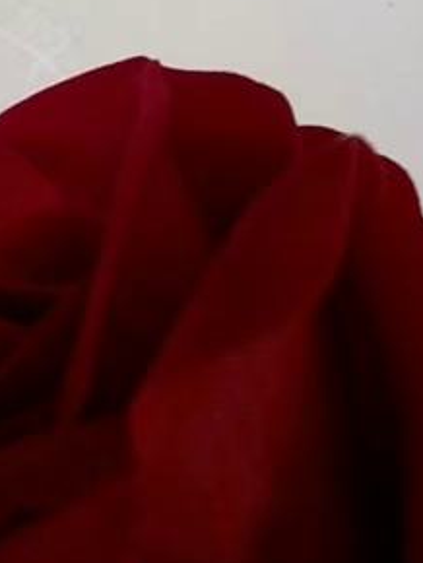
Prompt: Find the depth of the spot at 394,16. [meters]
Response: Somewhere near 0.254 meters.

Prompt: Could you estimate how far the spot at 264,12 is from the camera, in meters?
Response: Roughly 0.245 meters from the viewpoint.

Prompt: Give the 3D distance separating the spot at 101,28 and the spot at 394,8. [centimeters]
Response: Roughly 9.8 centimeters.

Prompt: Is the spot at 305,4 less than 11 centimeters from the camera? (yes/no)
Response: No.

